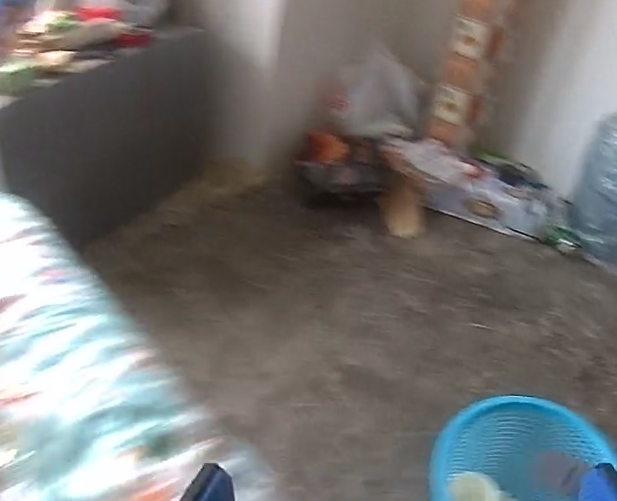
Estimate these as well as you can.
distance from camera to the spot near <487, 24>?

It's about 1.23 meters away.

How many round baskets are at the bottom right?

Just one

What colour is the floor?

The floor is greyish brown.

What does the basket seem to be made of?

It seems to be made of plastic.

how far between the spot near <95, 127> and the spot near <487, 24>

0.95 meters

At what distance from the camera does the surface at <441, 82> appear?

Its depth is about 1.40 meters.

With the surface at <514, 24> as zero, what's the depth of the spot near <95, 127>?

I'd say -0.24 meters.

